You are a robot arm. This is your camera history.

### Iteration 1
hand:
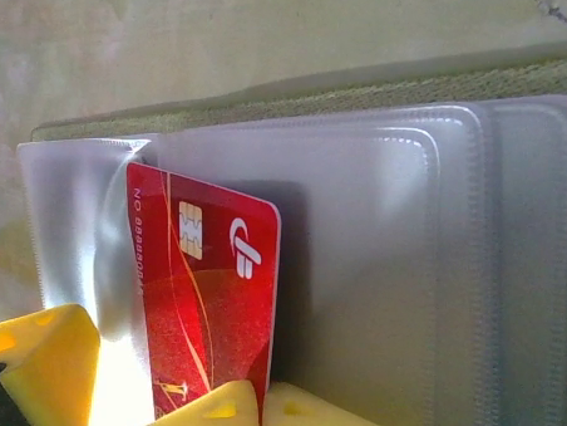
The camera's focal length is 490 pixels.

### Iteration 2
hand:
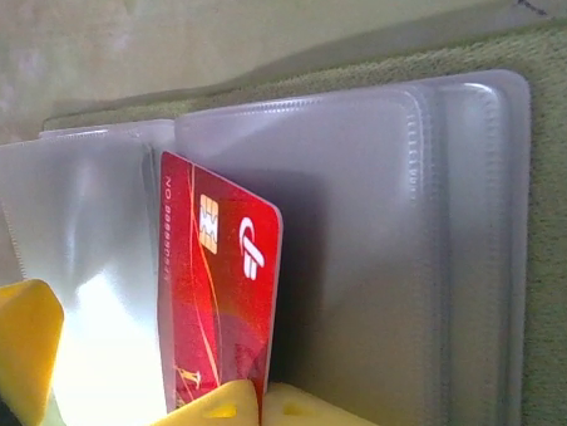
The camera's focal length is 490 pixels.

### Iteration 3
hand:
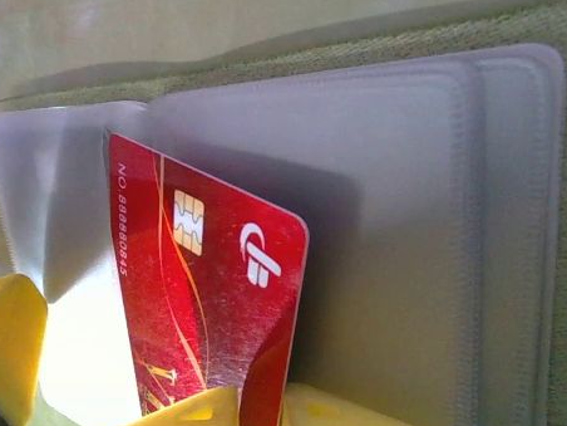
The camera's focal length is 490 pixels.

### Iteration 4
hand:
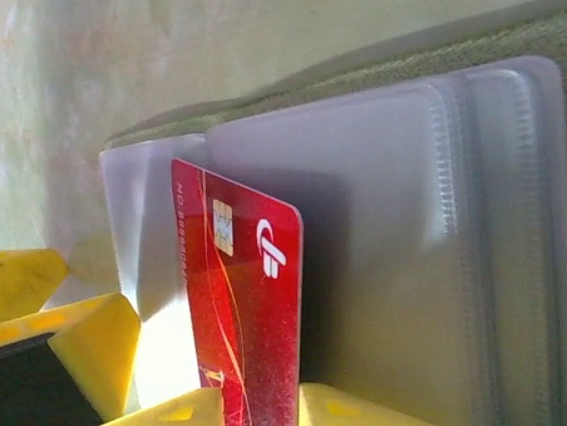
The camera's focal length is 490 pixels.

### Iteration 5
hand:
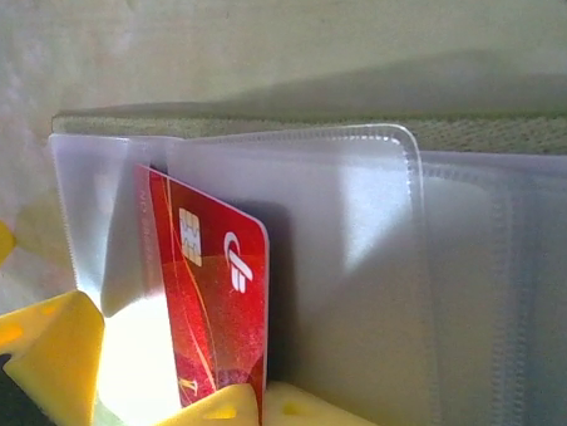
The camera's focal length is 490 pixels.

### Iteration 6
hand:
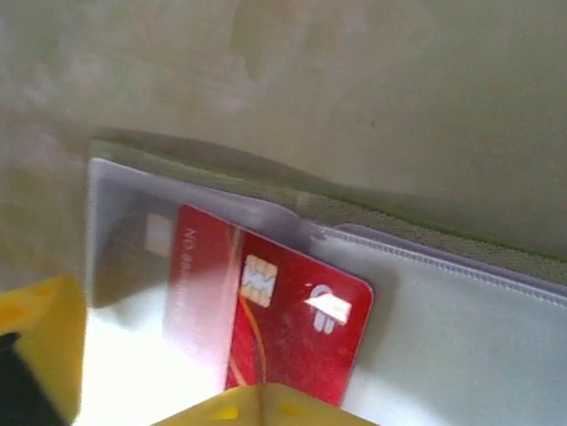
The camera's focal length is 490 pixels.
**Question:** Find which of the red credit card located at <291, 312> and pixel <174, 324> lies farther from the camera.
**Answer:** pixel <174, 324>

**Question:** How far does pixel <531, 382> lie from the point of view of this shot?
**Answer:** approx. 102 millimetres

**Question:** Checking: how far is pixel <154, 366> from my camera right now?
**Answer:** approx. 159 millimetres

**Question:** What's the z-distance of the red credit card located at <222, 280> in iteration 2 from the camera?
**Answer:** approx. 99 millimetres

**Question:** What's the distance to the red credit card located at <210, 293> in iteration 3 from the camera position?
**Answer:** approx. 102 millimetres

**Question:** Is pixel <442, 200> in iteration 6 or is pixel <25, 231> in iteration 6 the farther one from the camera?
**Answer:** pixel <25, 231> in iteration 6

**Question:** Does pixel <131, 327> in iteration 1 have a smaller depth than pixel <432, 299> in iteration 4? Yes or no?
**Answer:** no

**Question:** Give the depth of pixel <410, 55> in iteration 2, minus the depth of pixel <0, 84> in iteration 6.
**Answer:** -88 millimetres

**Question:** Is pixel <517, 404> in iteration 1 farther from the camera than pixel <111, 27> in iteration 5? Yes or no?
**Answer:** no

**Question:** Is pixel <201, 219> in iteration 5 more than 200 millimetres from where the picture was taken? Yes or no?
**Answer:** no

